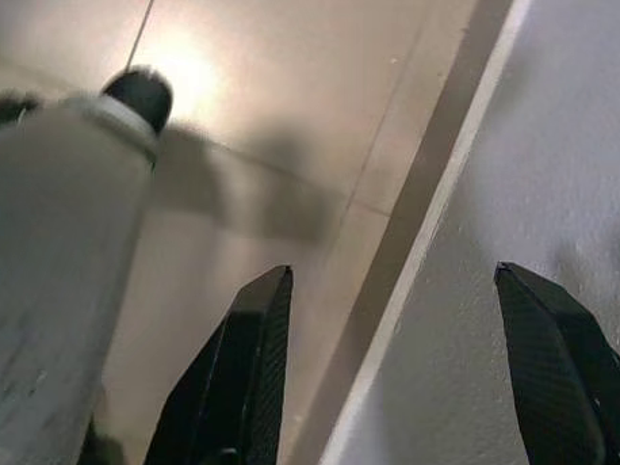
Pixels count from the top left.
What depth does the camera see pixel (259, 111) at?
60.6cm
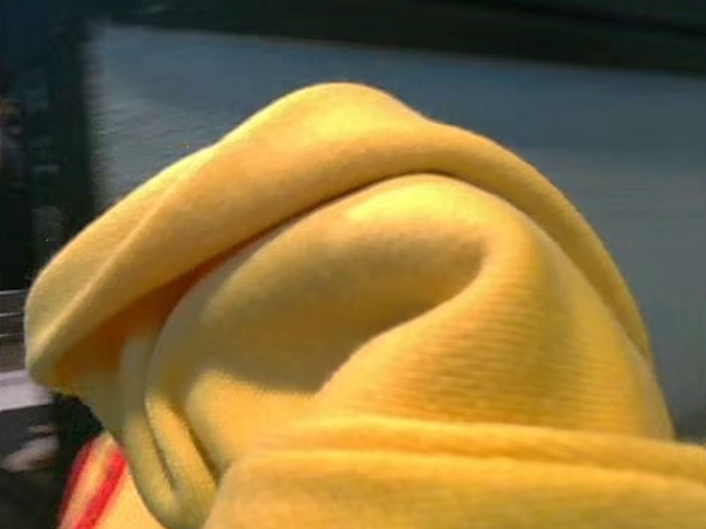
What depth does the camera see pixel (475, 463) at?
5.5cm
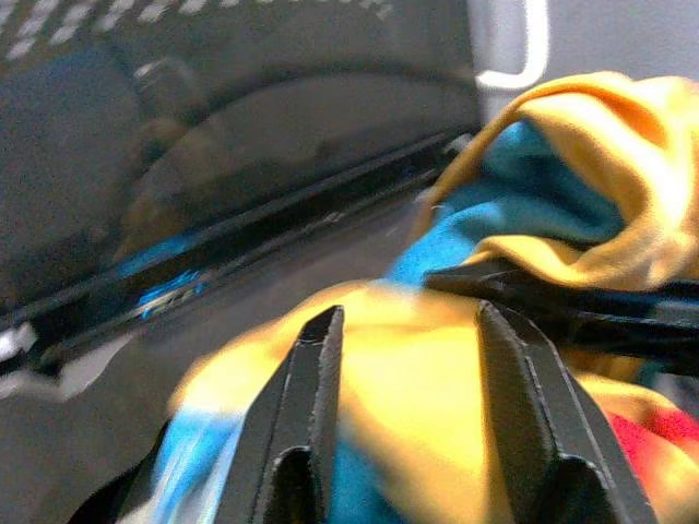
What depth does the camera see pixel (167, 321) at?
27.9cm
